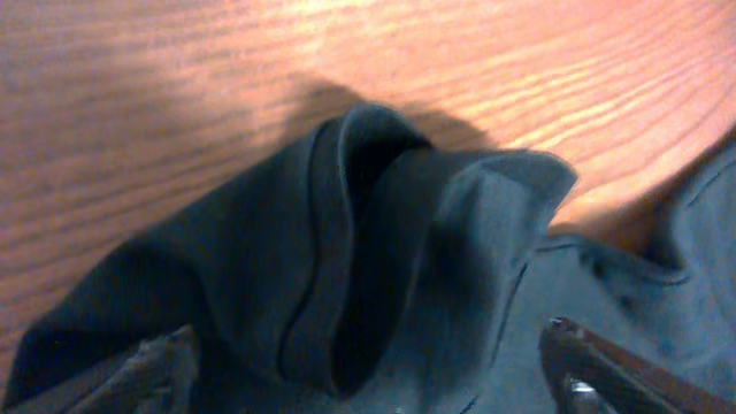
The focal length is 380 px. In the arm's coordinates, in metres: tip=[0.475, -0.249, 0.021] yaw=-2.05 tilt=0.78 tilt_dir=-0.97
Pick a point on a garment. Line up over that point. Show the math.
Garment: at (284, 265)
Where the gripper would land: (332, 329)
Error right in the image ≈ -0.020 m
Error up in the image ≈ 0.019 m
Image right, in the arm's axes = (cos(yaw), sin(yaw)) = (cos(-2.05), sin(-2.05)) = (-0.461, -0.887)
Image up, in the arm's axes = (-sin(yaw), cos(yaw)) = (0.887, -0.461)
Move = error right × image right + error up × image up = -0.020 × (-0.461, -0.887) + 0.019 × (0.887, -0.461) = (0.026, 0.009) m
Target = tip + move = (0.475, -0.249) + (0.026, 0.009) = (0.501, -0.240) m
Length of the move = √(0.026² + 0.009²) = 0.028 m
Already lined up (within 0.02 m)? 0.028 ≥ 0.02, so no
